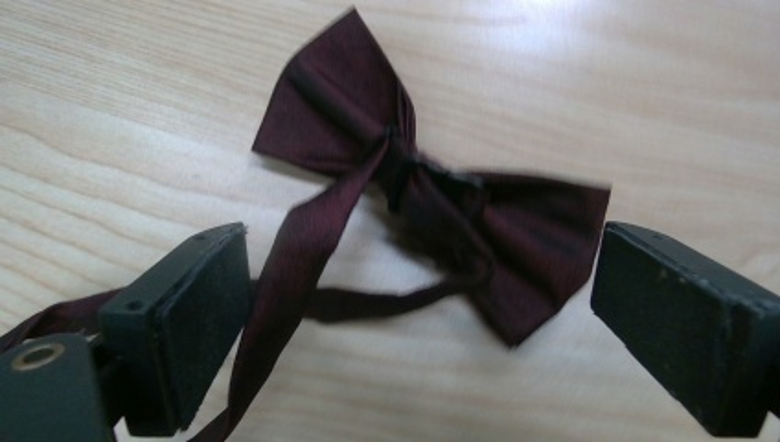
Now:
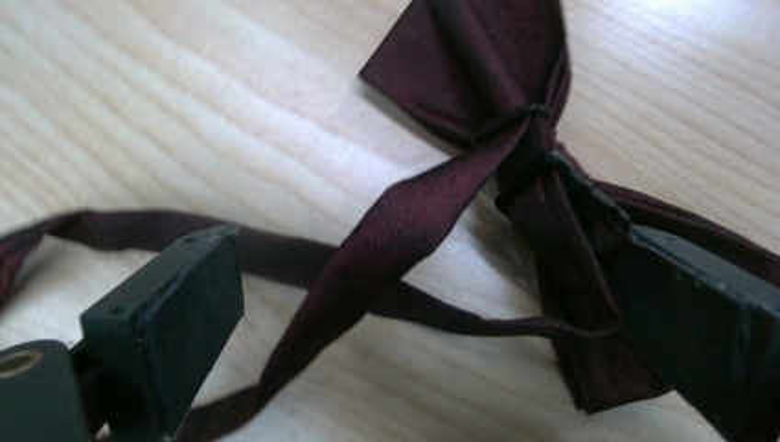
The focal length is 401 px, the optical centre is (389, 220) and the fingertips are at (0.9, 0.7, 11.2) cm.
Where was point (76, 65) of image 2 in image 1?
out of view
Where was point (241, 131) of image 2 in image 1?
[155, 218]
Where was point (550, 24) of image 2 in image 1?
[384, 71]
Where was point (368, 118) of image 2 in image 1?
[261, 180]
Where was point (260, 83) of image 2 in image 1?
[161, 175]
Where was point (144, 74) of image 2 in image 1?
[56, 193]
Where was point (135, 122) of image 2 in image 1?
[56, 235]
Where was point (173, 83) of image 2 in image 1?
[85, 194]
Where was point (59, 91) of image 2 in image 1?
out of view
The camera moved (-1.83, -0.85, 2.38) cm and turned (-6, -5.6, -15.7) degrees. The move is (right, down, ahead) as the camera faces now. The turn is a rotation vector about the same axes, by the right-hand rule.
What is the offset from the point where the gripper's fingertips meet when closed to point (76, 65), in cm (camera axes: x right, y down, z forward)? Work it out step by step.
Match in image 1: out of view, so can't triangulate
Depth by eye: about 12.3 cm
Right of the camera = (x - centre x) * depth / focal length = (76 - 389) * 12.3 / 401 = -9.6 cm
Down from the camera = (y - centre y) * depth / focal length = (65 - 220) * 12.3 / 401 = -4.8 cm
Offset = (right, down, depth) - fingertips = (-9.6, -4.8, 12.3) - (0.9, 0.7, 11.2) = (-10.5, -5.5, 1.1) cm
Between the fingers? no
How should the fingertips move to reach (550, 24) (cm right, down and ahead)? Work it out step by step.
Match in image 1: (384, 71)
Lens distortion: small
With the camera's turn undone = (384, 71) rotated by (6, 5.6, 15.7) degrees = (472, 30)
Parallax in x = 472 - 550 = -78 px
Pixels from centre = 472 - 389 = 83 px
Depth = (focal length * move right - pixels from centre * move ahead) / parallax = (401 * (-1.83) - 83 * 2.38) / (-78) = (-733.83 - 197.54) / (-78) = -931.37 / (-78) = 11.9 cm
Right of the camera = (x - centre x) * depth / focal length = (550 - 389) * 11.9 / 401 = 4.8 cm
Down from the camera = (y - centre y) * depth / focal length = (24 - 220) * 11.9 / 401 = -5.8 cm
Offset = (right, down, depth) - fingertips = (4.8, -5.8, 11.9) - (0.9, 0.7, 11.2) = (3.9, -6.5, 0.7) cm
Between the fingers? no
